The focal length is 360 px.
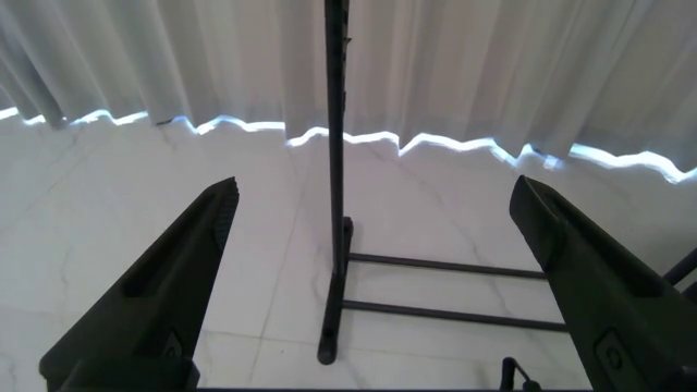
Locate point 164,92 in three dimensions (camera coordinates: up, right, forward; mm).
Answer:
(407, -702, 1343)

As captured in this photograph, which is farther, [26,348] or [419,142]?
[419,142]

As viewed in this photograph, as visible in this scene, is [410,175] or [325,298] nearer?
[325,298]

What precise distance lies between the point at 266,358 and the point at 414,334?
34.2cm

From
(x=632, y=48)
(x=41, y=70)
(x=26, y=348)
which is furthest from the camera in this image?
(x=41, y=70)

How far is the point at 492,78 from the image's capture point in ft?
3.957

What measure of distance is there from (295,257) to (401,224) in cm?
33.4

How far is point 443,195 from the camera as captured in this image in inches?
46.37

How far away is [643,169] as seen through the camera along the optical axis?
4.310 ft

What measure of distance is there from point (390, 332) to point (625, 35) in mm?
1082

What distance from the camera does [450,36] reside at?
1.135 metres

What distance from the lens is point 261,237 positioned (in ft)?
3.348

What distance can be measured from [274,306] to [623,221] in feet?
3.614

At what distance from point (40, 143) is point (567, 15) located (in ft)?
6.102

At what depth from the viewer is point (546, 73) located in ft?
3.732

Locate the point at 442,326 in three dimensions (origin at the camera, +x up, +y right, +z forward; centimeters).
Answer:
(-30.8, 22.8, 84.4)

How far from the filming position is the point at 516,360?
783 millimetres

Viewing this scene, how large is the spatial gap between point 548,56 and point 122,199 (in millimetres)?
1426

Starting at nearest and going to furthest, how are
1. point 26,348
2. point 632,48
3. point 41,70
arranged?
point 26,348, point 632,48, point 41,70

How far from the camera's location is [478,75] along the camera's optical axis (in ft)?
3.901

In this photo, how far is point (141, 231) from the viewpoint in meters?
1.020

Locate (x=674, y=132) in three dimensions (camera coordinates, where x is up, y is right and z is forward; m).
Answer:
(0.237, 1.182, 1.266)
